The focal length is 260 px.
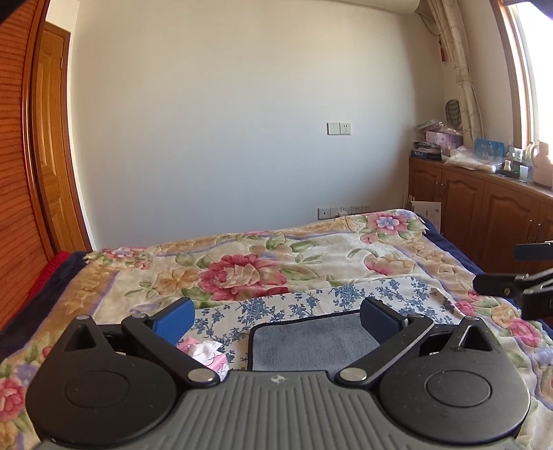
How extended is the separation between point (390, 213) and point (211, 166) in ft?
3.747

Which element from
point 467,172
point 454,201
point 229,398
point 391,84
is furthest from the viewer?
point 391,84

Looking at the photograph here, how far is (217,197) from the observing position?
5.555 feet

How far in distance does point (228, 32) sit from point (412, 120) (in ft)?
4.849

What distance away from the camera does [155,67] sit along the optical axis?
50.49 inches

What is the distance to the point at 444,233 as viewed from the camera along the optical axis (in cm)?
147.5

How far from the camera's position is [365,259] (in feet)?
2.609

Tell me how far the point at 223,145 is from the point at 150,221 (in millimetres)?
746

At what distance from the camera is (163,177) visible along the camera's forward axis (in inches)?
62.40

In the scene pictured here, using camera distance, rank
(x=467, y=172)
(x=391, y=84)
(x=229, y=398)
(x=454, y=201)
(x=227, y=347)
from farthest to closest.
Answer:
1. (x=391, y=84)
2. (x=454, y=201)
3. (x=467, y=172)
4. (x=227, y=347)
5. (x=229, y=398)

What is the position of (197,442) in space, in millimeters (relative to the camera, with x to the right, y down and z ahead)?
(-16, 40, 37)

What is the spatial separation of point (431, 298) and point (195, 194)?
153.3cm

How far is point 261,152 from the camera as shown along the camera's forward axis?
5.333ft

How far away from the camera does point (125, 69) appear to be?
4.062 feet

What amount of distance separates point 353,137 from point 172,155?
124.2cm

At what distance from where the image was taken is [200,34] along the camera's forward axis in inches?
49.04

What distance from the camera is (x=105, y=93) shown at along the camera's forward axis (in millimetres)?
1272

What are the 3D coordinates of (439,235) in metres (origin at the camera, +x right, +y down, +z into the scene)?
(0.656, -0.016, 0.907)

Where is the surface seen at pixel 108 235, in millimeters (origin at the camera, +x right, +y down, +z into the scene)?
(-1313, -31, 1665)

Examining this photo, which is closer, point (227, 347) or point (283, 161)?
point (227, 347)

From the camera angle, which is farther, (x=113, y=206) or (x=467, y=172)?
(x=113, y=206)

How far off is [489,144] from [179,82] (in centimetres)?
205.4
